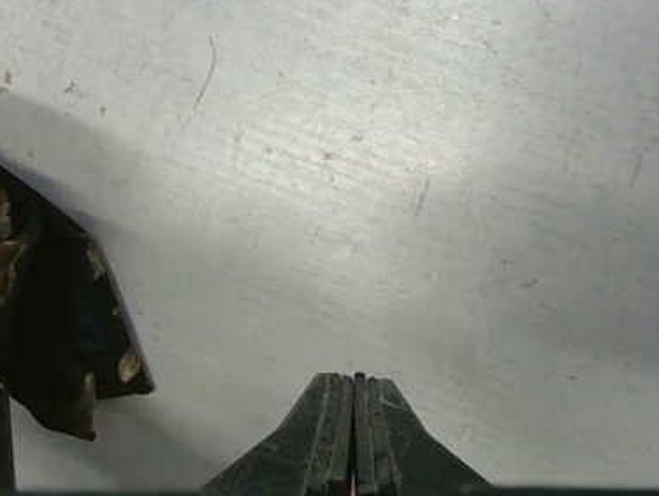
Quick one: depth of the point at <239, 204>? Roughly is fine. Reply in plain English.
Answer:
Looking through the camera, the point at <239, 204> is about 20 centimetres away.
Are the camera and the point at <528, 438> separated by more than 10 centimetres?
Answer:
yes
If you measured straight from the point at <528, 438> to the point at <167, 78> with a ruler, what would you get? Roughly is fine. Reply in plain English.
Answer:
The distance from the point at <528, 438> to the point at <167, 78> is 14 centimetres.
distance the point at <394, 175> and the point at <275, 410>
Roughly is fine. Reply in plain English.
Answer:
The direct distance between the point at <394, 175> and the point at <275, 410> works out to 9 centimetres.
